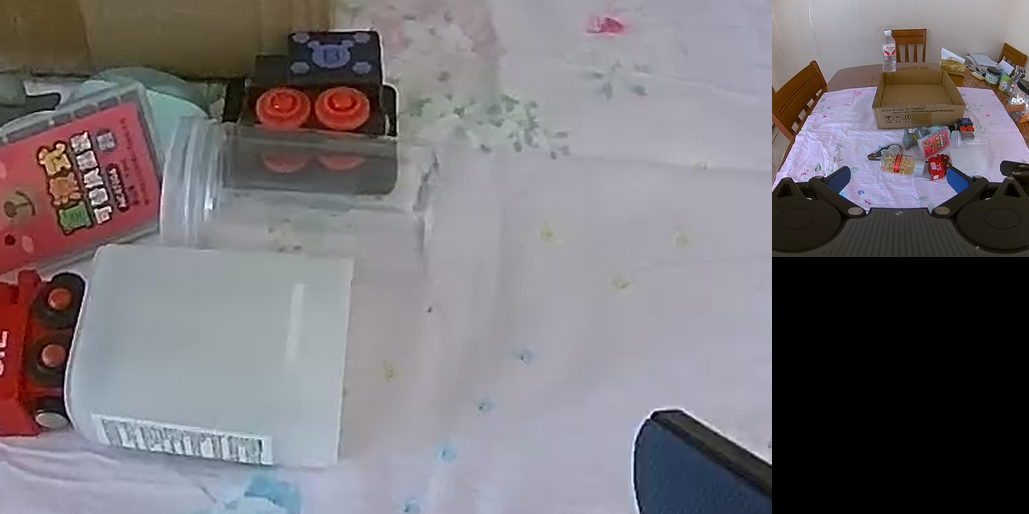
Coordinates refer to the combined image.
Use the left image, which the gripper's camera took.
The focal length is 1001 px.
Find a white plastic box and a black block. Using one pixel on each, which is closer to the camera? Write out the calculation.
White plastic box: pixel (219, 356), depth ~ 30.1 cm
Black block: pixel (325, 75), depth ~ 36.9 cm
Comparison: 30.1 < 36.9
Closer: white plastic box
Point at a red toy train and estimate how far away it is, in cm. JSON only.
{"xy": [11, 356], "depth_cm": 30.5}
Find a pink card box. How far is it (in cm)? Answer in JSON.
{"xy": [52, 202], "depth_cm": 34.7}
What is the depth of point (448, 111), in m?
0.409
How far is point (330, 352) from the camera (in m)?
0.304
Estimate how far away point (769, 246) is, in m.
0.368
